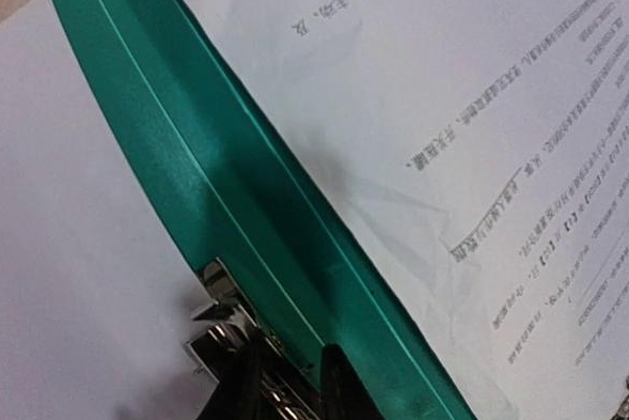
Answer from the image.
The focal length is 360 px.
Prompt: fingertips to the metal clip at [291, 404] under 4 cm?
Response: Yep.

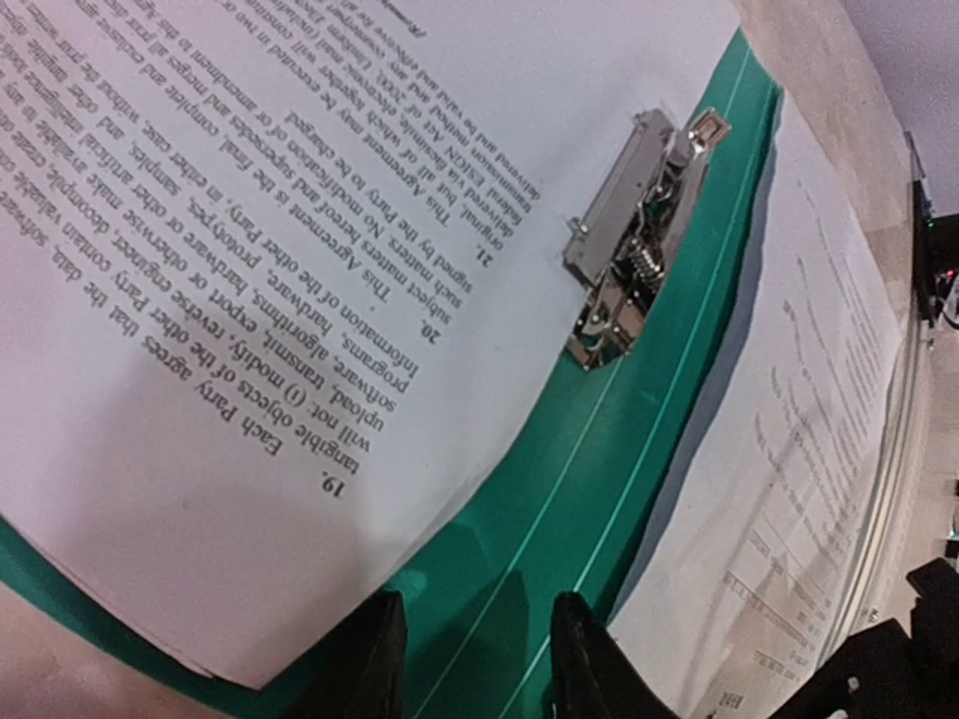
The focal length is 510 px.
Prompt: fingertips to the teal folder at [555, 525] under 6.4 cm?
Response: Yep.

